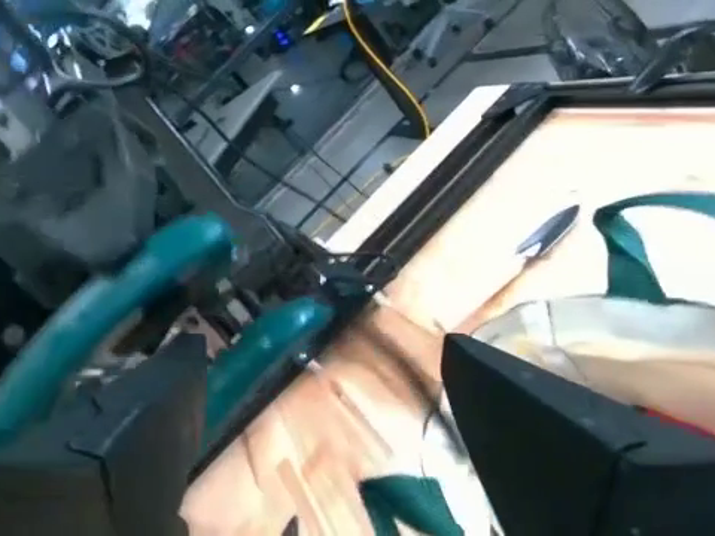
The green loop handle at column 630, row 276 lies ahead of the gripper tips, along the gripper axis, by 7.2 cm.
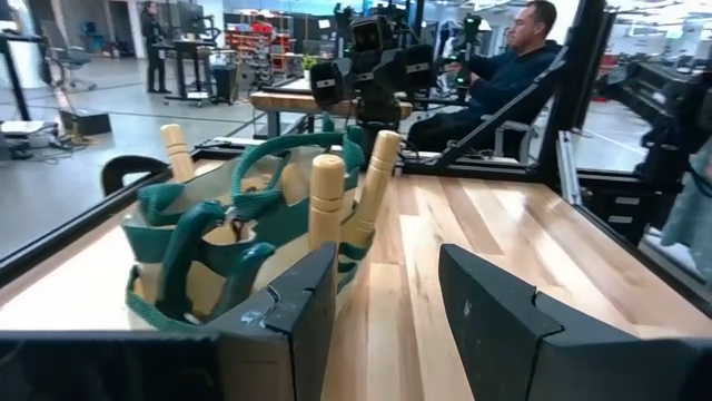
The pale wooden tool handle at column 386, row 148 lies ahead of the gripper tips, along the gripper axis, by 16.1 cm.
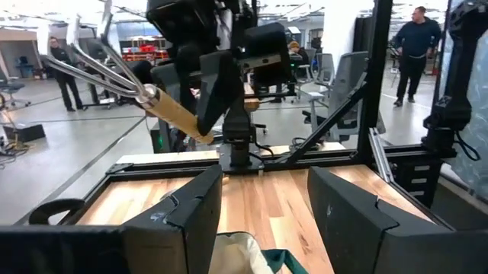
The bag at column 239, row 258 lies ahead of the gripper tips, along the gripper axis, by 11.9 cm.
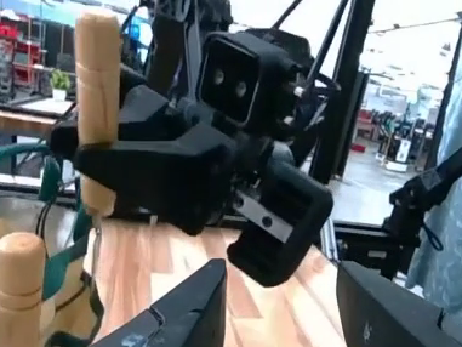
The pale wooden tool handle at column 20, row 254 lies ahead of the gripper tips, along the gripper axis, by 3.5 cm.
